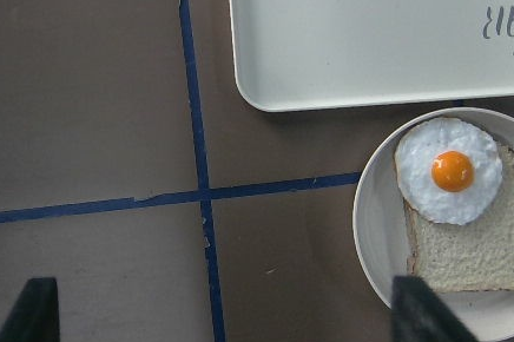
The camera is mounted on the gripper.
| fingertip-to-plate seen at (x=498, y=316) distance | 42.8 centimetres |
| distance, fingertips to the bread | 40.7 centimetres |
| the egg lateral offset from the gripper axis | right: 21.6 centimetres |
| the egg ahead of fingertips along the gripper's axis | 29.7 centimetres |
